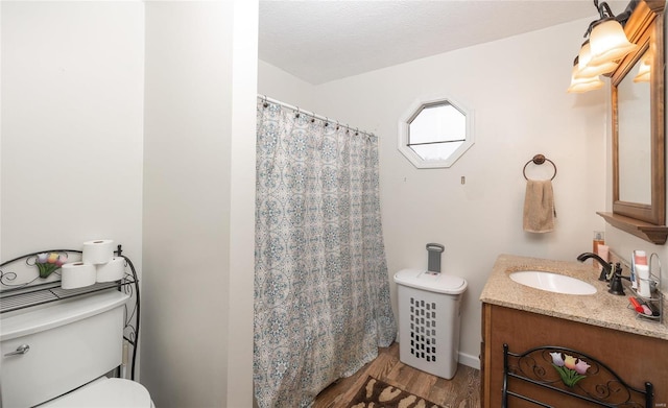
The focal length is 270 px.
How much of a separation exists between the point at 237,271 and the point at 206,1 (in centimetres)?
123

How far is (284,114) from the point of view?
1588mm

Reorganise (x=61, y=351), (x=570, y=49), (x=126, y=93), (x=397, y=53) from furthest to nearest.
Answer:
(x=397, y=53)
(x=570, y=49)
(x=126, y=93)
(x=61, y=351)

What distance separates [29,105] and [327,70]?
2.01m

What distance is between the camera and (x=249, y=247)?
125 cm

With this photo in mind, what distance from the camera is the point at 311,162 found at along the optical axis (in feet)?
5.91

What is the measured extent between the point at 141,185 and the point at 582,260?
7.83ft

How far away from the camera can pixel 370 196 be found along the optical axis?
2.38m

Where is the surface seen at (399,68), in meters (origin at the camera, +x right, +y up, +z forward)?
(0.57, 1.19, 2.39)

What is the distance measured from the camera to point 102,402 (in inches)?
44.1

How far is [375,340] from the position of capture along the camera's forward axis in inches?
88.4

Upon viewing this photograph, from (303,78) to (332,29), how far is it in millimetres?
881

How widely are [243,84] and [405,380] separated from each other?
2.11 m

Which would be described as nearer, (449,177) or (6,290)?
(6,290)

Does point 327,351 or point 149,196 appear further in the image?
point 327,351

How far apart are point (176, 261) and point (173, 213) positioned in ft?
0.80

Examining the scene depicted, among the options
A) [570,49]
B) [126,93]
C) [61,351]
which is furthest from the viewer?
[570,49]

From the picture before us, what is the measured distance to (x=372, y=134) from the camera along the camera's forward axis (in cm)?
243

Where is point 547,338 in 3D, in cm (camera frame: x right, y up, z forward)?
(84, -53, 108)

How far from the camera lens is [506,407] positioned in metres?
1.14

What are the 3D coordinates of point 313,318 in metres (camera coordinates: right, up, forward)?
(-0.13, -0.74, 1.76)

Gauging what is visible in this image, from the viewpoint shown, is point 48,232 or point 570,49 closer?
point 48,232

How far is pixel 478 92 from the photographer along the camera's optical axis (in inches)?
81.0
